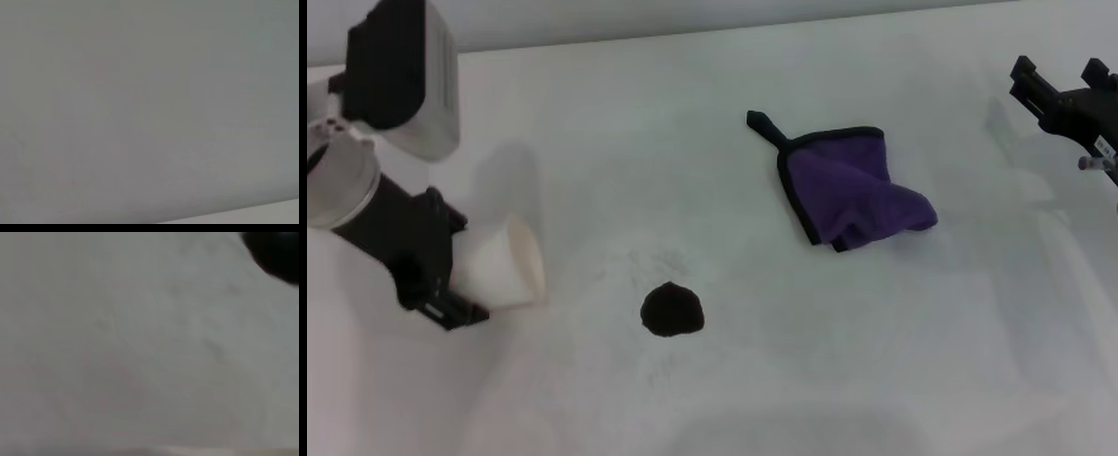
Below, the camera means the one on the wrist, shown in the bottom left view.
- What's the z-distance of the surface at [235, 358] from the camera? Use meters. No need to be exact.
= 0.23
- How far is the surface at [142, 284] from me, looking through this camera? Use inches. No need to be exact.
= 9
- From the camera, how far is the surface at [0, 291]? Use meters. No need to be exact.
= 0.24
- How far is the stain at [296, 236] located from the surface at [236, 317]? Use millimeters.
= 48
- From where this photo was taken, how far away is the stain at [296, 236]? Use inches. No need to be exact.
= 10
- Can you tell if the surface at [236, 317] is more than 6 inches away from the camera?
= Yes
